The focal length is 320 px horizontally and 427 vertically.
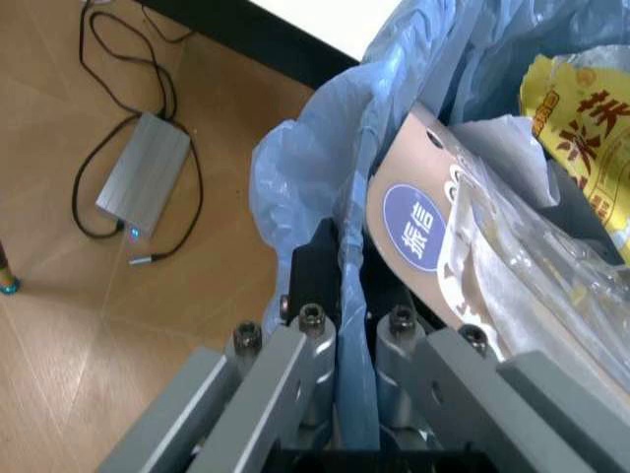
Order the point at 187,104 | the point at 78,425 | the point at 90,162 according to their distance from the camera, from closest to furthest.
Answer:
1. the point at 78,425
2. the point at 90,162
3. the point at 187,104

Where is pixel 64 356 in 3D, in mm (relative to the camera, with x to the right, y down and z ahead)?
(-556, 195, 705)

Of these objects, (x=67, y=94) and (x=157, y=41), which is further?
(x=157, y=41)

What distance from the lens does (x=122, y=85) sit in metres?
0.92

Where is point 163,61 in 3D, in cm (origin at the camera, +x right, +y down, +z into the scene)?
(-47.5, -41.6, 100.1)

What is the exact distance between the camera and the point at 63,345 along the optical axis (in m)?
0.71

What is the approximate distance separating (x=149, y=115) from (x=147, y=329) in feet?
1.44

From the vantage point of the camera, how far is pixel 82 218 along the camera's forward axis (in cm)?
79.1

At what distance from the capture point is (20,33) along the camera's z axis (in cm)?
85.1

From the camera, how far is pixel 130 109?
91.4cm

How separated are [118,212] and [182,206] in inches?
6.29

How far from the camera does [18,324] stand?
0.69m

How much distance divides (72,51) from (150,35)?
215mm

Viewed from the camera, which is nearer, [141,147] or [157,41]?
[141,147]

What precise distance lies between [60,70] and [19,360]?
572mm

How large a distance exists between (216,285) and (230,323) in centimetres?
8.9

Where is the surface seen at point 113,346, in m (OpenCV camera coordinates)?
(-0.473, 0.189, 0.748)

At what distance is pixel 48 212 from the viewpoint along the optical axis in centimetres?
76.5

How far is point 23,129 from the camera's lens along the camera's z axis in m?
0.79

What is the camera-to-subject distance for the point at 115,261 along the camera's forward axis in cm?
79.6

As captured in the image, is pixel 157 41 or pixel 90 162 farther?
pixel 157 41

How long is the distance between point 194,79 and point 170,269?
481 millimetres

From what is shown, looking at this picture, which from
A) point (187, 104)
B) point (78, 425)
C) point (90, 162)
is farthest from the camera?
point (187, 104)
